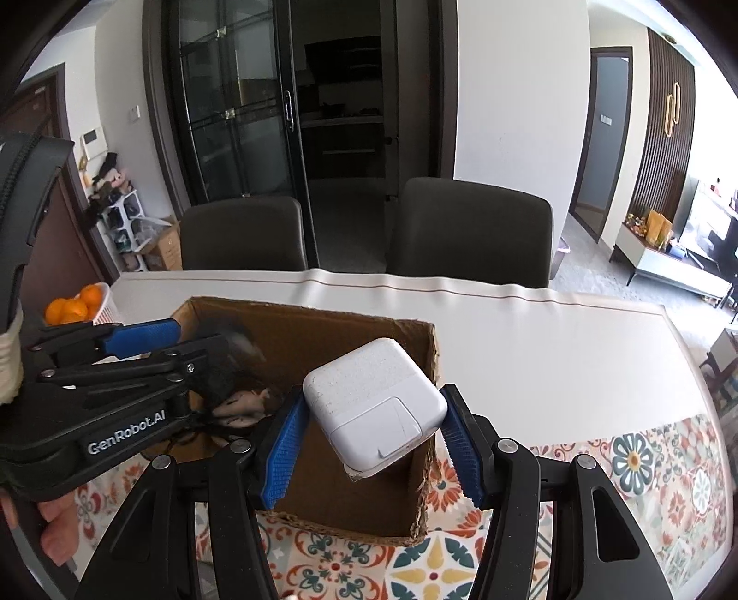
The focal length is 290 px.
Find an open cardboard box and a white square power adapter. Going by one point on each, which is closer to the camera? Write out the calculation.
Open cardboard box: at (318, 327), depth ≈ 22.3 cm
White square power adapter: at (375, 401), depth ≈ 9.8 cm
Comparison: 9.8 < 22.3
Closer: white square power adapter
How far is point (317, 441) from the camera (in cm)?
28.5
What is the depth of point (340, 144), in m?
2.68
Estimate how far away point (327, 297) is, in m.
0.46
